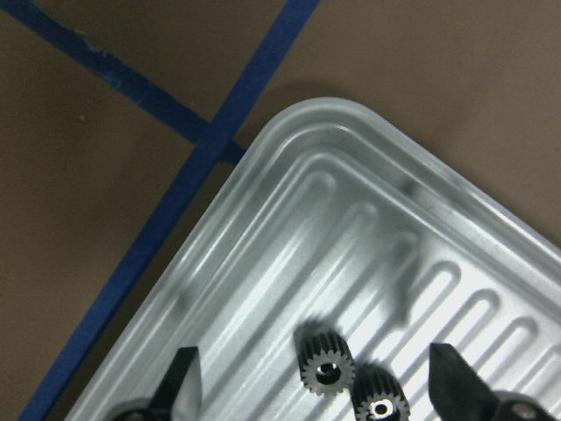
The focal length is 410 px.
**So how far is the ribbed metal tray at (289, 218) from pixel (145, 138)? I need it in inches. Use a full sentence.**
The real-world distance between the ribbed metal tray at (289, 218) and pixel (145, 138) is approximately 2.5 in.

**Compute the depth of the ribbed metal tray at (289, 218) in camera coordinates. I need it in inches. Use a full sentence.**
Relative to the camera, the ribbed metal tray at (289, 218) sits at a depth of 6.2 in.

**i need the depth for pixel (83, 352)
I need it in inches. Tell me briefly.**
From the lens, pixel (83, 352) is about 6.7 in away.

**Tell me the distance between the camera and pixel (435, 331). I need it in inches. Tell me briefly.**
Measured from the camera, pixel (435, 331) is 6.4 in away.

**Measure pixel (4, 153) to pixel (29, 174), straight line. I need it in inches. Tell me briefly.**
The distance from pixel (4, 153) to pixel (29, 174) is 0.5 in.

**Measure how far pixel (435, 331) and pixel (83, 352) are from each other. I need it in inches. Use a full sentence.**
The vector from pixel (435, 331) to pixel (83, 352) has a length of 5.8 in.

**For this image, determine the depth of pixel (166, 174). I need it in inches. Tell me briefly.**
The camera depth at pixel (166, 174) is 6.2 in.

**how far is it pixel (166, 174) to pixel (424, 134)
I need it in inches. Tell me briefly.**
Pixel (166, 174) and pixel (424, 134) sit about 3.9 in from each other.

